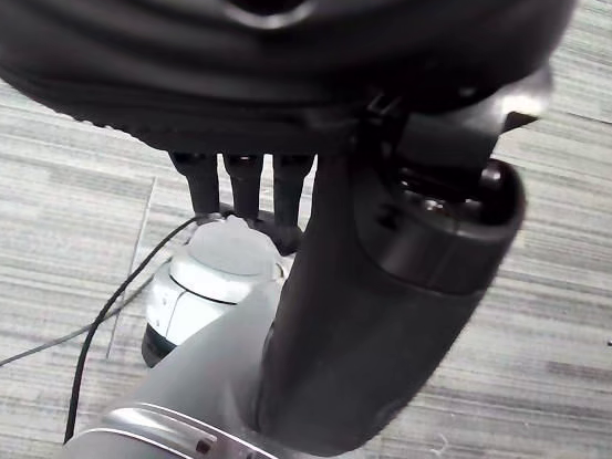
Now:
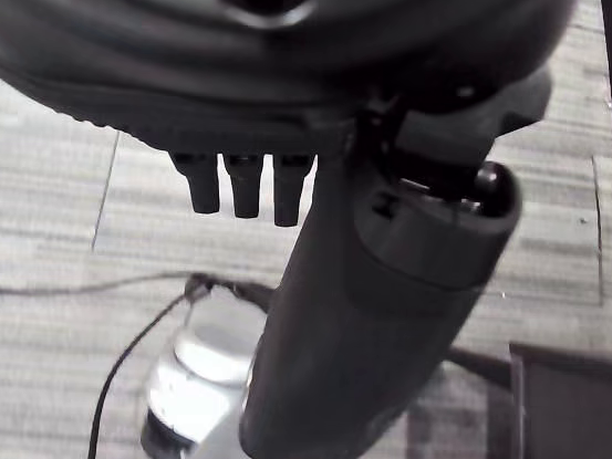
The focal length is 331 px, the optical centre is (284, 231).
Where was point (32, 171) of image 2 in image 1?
[1, 288]
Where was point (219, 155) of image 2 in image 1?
on the gripper
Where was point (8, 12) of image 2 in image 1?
on the gripper
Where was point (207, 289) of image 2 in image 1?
moved
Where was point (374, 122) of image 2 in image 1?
on the gripper
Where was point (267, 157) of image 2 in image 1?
on the gripper
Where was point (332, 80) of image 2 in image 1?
on the gripper
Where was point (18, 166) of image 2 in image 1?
out of view
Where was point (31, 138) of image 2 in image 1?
out of view
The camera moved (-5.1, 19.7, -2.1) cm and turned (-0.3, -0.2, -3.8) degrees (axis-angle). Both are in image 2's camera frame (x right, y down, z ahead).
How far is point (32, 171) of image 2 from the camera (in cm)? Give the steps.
Match in image 1: (1, 288)
Lens distortion: small
Corrected for the turn = (1, 288) rotated by (0.3, 0.2, 3.8) degrees = (0, 267)
Parallax in y = 267 - 171 = 96 px
Pixels from centre = 267 - 231 = 36 px
Depth = (focal length · move down - pixels from centre · move ahead) / parallax = (331 · 19.7 - 36 · (-2.1)) / 96 = (6520.7 - (-75.6)) / 96 = 6596.3 / 96 = 68.7 cm
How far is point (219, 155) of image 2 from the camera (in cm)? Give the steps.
Match in image 1: it moves with the camera, so can't triangulate
Depth ≈ 7.2 cm
